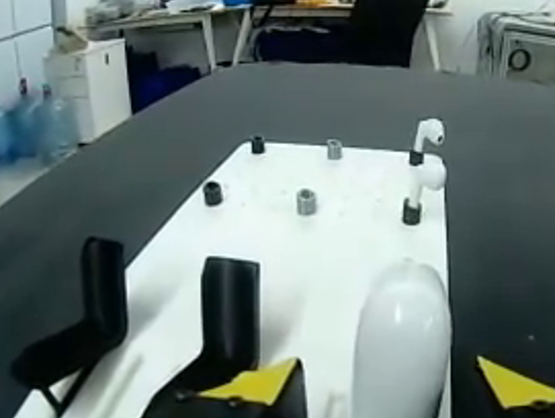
Question: Estimate the distance that separates the point at (545, 220) and the case at (402, 357). Tell me briefly.
Answer: About 204 millimetres.

Question: Is the point at (107, 56) or is the case at (402, 357) the farther one from the camera? Answer in a sentence.
Answer: The point at (107, 56) is further.

Question: How far off is the point at (373, 371) from the point at (537, 11)? Answer in a sentence.
Answer: That's roughly 3052 millimetres.

